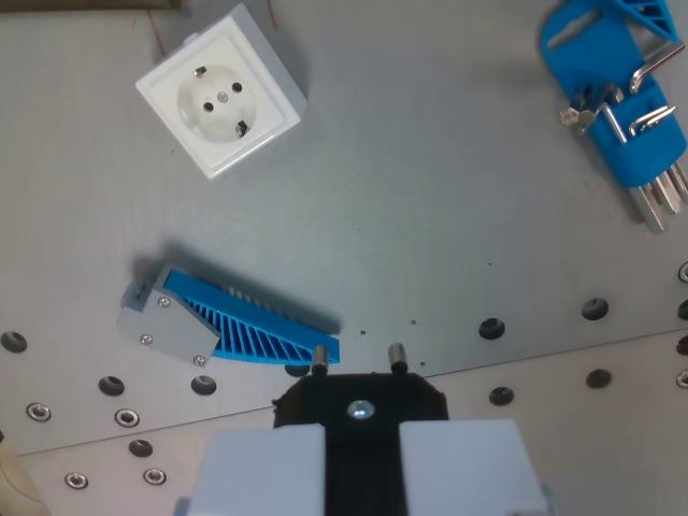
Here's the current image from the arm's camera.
Question: Given 70 cm, is the socket seen at <219, 103> nearer the camera than that?
Answer: yes

Question: I'd like the distance from the camera to pixel <22, 385>. Use cm.
Answer: 47.0

Question: Depth to pixel <227, 183>, please. Use cm.
Answer: 40.4

Question: How far from pixel <429, 105> is the socket seen at <219, 103>? Use cm.
Answer: 12.2

Question: I wonder if pixel <642, 137> is further away from the camera than pixel <390, 259>.
Answer: no

